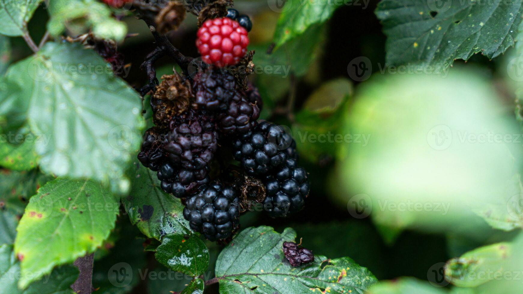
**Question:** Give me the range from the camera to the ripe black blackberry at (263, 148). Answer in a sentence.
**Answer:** The depth of the ripe black blackberry at (263, 148) is 0.129 metres.

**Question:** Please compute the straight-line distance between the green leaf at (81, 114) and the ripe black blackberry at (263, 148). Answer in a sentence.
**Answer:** As the crow flies, the green leaf at (81, 114) to the ripe black blackberry at (263, 148) is 0.049 metres.

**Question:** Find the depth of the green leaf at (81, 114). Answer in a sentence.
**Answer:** Relative to the camera, the green leaf at (81, 114) sits at a depth of 0.109 metres.

